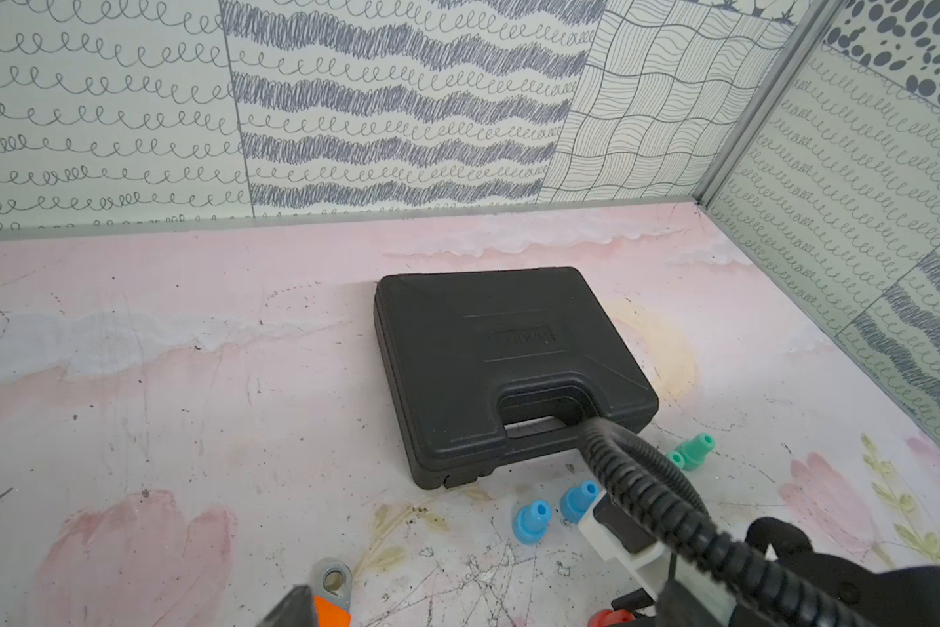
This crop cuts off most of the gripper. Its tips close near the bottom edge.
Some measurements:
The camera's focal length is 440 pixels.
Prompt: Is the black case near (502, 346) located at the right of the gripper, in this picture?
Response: Yes

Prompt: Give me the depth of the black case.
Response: From where the picture was taken, the black case is about 39.7 cm away.

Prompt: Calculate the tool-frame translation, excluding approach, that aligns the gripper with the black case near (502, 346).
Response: Aligning the claw with the black case near (502, 346) in the gripper's own frame takes 1.4 cm right and 8.1 cm down.

